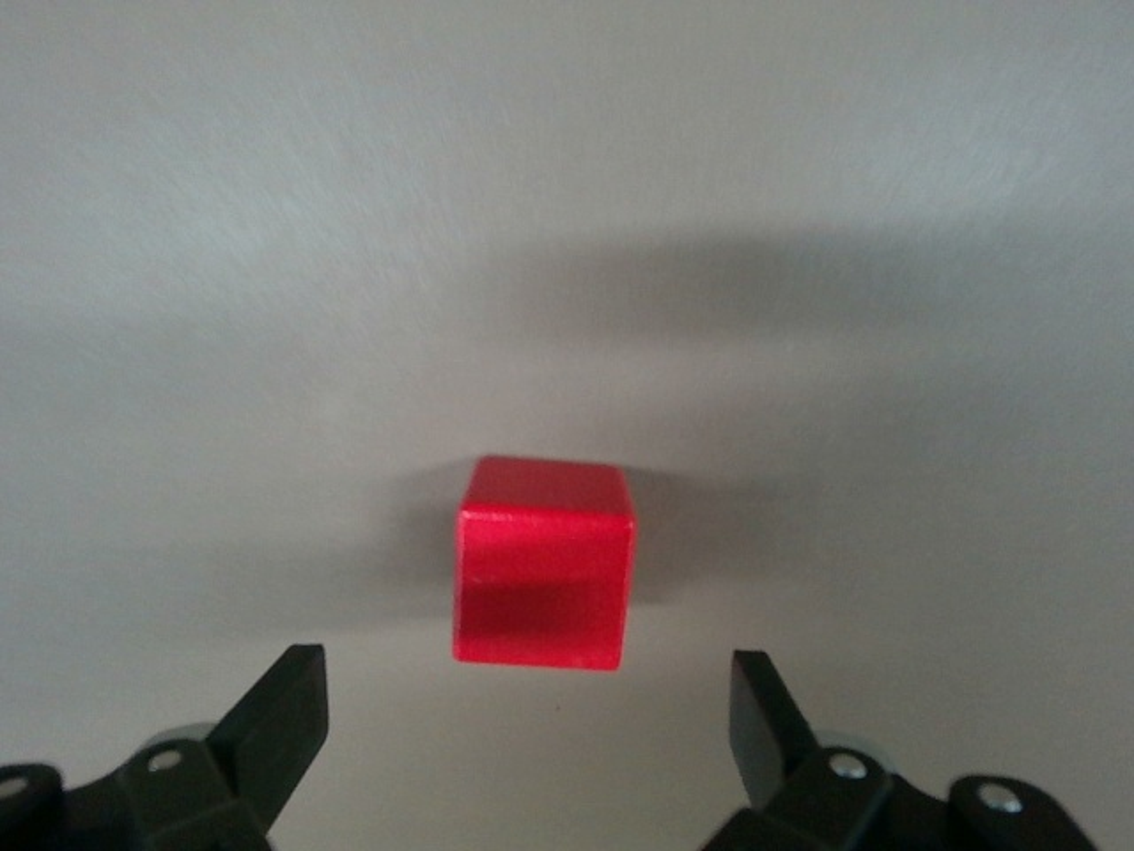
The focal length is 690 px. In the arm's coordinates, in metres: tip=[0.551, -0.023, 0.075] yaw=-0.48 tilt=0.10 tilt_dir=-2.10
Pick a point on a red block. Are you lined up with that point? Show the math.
Red block: at (544, 527)
Spot straight below the gripper: (538, 619)
Offset right in the picture ≈ 0.003 m
Offset up in the picture ≈ 0.029 m
Picture right, in the arm's axes = (cos(yaw), sin(yaw)) = (cos(-0.48), sin(-0.48)) = (0.887, -0.462)
Picture up, in the arm's axes = (-sin(yaw), cos(yaw)) = (0.462, 0.887)
Move = offset right × picture right + offset up × picture up = 0.003 × (0.887, -0.462) + 0.029 × (0.462, 0.887) = (0.016, 0.024) m
Target = tip + move = (0.551, -0.023) + (0.016, 0.024) = (0.567, 0.001) m
Length of the move = √(0.016² + 0.024²) = 0.029 m
Lined up (within 0.02 m)? 0.029 ≥ 0.02, so no
